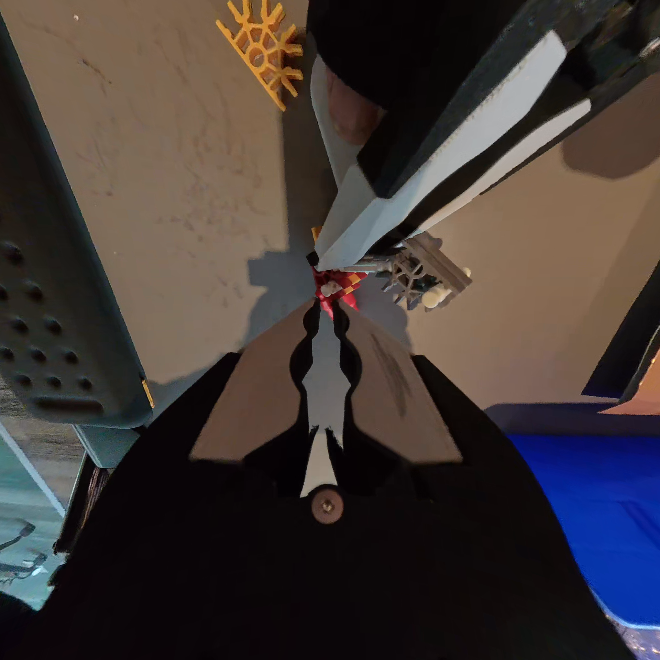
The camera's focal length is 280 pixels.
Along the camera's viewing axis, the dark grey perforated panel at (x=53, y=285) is 0.16 m out.
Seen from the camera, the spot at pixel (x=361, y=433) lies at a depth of 0.07 m.
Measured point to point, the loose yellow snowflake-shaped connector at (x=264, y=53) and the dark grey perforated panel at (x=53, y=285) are 0.16 m apart.
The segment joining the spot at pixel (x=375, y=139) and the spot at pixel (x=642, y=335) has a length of 0.20 m.
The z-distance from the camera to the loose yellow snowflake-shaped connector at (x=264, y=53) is 0.12 m.
